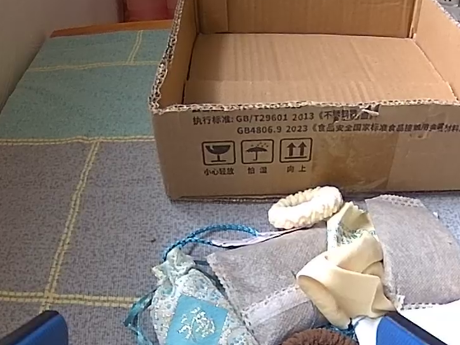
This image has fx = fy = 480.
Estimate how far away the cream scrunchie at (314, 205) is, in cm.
29.3
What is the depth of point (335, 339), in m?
0.233
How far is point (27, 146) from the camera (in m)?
0.380
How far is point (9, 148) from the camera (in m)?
0.379
